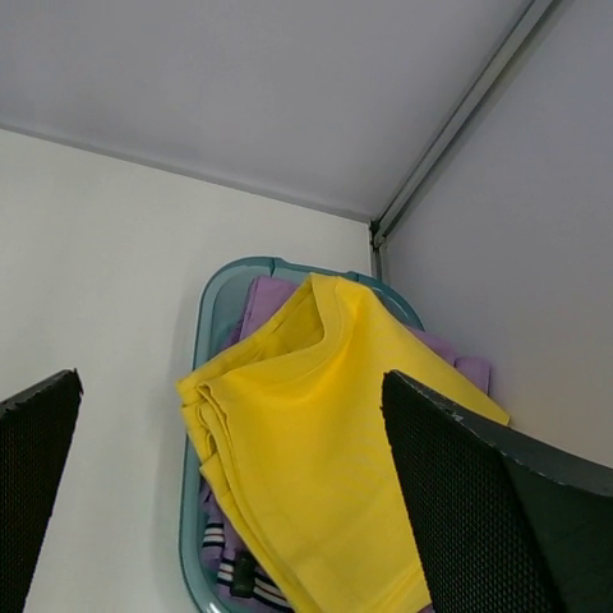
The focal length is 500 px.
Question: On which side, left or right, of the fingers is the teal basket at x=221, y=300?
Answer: left

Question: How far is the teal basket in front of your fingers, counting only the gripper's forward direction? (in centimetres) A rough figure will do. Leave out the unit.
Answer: 26

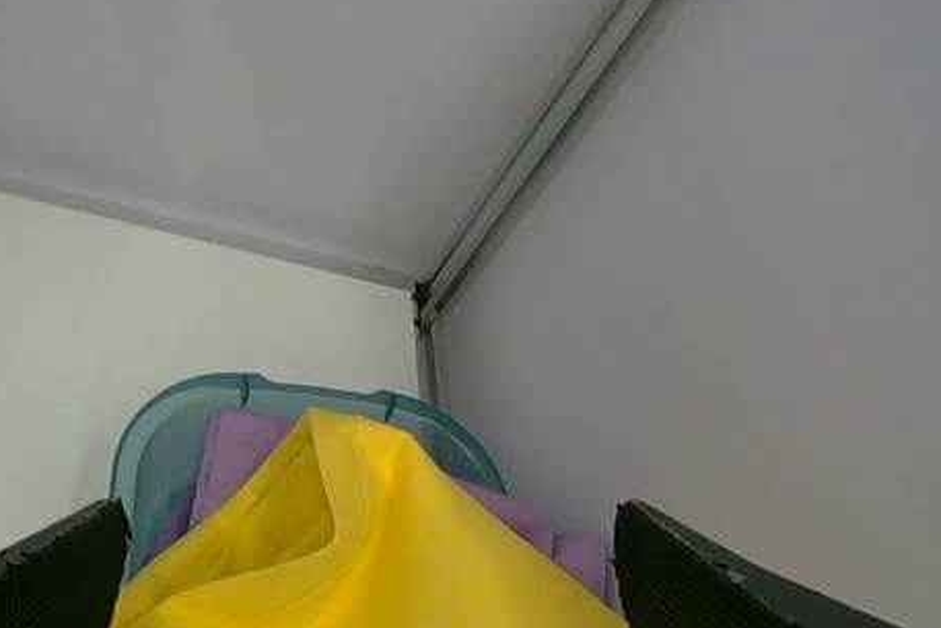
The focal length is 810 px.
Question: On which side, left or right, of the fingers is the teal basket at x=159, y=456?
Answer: left

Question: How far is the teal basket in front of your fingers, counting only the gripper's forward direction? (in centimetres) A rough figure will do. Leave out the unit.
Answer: 20

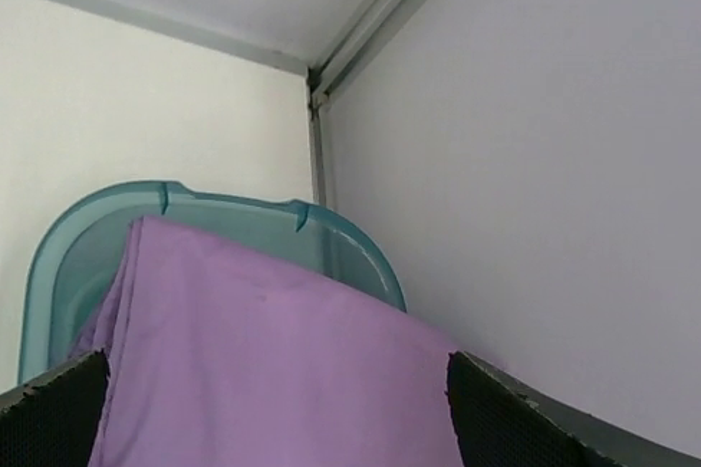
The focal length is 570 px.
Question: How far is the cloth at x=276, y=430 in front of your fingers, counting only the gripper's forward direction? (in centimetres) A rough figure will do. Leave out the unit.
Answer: 7

